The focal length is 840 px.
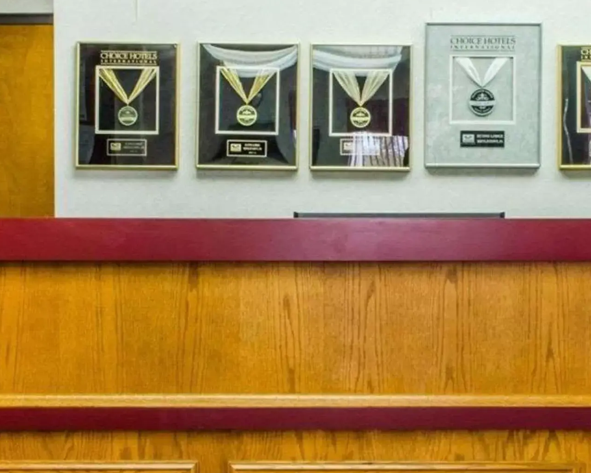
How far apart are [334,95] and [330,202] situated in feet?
1.76

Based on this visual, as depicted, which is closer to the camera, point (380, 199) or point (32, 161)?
point (380, 199)

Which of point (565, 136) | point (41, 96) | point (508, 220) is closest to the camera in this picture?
point (508, 220)

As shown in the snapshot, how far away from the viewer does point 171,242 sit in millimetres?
1935

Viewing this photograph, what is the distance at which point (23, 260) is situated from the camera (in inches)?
78.1

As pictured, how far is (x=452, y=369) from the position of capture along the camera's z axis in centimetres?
191

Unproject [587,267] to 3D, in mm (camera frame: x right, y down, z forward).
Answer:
(673, 70, 1864)

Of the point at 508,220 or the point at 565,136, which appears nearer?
the point at 508,220

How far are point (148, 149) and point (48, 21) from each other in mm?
1619

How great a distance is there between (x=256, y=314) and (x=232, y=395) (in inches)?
7.6

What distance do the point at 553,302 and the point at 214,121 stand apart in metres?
2.62

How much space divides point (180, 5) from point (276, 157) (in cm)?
90

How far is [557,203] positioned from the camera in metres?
4.09

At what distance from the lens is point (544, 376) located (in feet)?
6.20

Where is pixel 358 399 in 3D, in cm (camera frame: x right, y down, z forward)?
(15, 37, 193)

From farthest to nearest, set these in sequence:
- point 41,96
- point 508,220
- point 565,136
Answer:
point 41,96, point 565,136, point 508,220

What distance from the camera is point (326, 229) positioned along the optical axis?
6.25 ft

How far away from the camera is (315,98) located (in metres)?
4.18

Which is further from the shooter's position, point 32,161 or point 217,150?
point 32,161

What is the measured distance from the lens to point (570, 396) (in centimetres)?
188

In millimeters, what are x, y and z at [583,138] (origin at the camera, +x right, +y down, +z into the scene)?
(1443, -493, 4032)

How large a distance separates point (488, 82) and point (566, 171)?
0.60 m

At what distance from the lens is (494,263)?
1.89 metres
